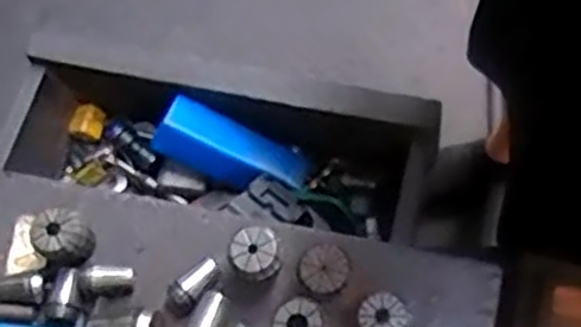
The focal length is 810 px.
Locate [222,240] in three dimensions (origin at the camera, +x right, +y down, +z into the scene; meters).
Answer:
(-0.041, 0.048, 0.520)

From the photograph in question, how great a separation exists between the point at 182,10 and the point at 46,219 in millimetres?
1134

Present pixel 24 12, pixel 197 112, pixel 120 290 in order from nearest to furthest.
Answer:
1. pixel 120 290
2. pixel 197 112
3. pixel 24 12

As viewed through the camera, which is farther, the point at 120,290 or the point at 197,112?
the point at 197,112

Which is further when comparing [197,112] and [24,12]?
[24,12]

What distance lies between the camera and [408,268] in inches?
19.82

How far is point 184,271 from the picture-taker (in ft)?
1.675

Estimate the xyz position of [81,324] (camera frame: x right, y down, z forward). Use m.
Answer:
(-0.124, 0.096, 0.510)

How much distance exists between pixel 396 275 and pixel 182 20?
1168 mm

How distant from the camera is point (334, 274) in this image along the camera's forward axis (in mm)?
473

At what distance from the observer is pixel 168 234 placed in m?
0.525

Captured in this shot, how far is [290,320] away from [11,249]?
0.638 ft

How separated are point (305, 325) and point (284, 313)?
14mm

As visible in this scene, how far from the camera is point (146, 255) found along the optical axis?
522 millimetres

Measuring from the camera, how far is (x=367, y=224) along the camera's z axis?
63.8cm

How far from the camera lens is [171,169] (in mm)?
670

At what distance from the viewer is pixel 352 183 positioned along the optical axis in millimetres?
664

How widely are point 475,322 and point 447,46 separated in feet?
3.280

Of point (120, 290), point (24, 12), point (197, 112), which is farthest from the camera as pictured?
point (24, 12)

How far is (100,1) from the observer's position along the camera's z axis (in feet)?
4.983

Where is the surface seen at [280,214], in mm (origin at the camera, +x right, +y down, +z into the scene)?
(-6, 38, 614)

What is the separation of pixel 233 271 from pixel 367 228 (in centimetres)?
16.2
